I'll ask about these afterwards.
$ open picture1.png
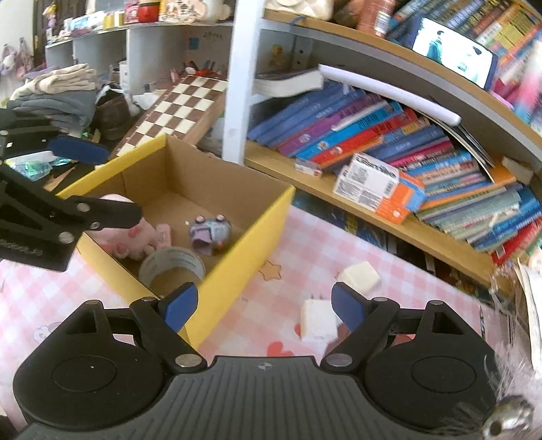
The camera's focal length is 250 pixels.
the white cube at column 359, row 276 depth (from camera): 354 millimetres.
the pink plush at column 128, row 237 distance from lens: 276 millimetres.
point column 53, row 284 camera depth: 268 millimetres.
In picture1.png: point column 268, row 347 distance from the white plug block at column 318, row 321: 69 millimetres.
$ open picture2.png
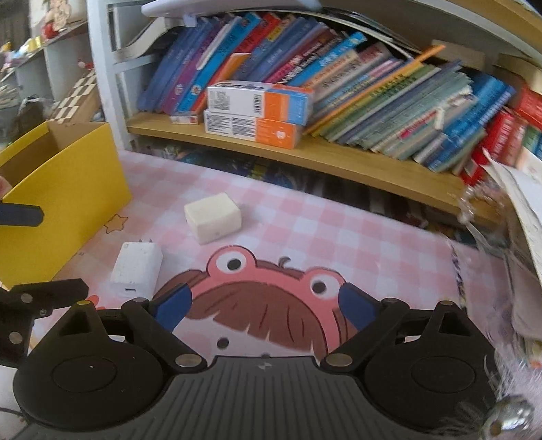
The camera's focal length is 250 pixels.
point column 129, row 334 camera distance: 71 millimetres.
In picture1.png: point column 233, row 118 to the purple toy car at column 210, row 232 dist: 219 millimetres.
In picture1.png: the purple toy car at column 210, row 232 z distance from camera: 352 millimetres.
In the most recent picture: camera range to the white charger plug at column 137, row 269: 209 millimetres.
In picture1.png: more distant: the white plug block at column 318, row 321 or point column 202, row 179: Point column 202, row 179.
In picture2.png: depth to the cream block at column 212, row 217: 263 millimetres.
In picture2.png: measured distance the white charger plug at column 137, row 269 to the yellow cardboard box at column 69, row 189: 129 millimetres.
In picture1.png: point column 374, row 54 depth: 369 millimetres.
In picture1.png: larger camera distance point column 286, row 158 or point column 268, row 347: Point column 286, row 158.
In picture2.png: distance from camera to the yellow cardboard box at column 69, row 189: 218 millimetres.
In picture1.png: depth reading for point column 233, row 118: 436 millimetres.
